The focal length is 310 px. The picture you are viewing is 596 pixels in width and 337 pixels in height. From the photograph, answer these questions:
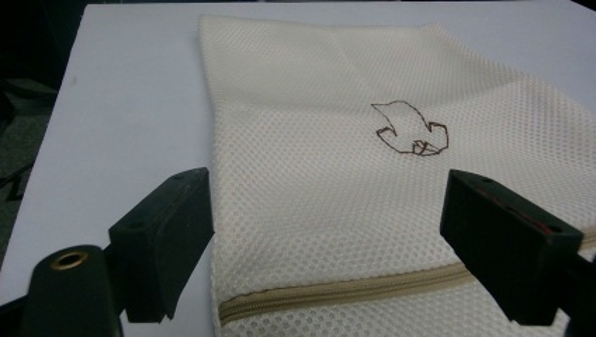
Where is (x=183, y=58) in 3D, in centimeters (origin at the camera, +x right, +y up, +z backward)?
(-10.5, 10.1, -27.9)

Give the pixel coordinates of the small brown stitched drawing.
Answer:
(411, 129)

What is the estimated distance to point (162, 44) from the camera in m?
0.292

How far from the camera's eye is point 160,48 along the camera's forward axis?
28.6 centimetres

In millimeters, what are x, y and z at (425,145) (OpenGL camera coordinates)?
(97, 18, -233)

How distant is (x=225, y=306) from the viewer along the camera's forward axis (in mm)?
138

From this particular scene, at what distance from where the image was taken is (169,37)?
0.300 meters

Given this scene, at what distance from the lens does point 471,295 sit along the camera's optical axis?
0.154 meters

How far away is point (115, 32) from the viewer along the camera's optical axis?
0.295m

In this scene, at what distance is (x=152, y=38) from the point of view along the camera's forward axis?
29.6 cm

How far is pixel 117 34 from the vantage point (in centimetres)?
29.3
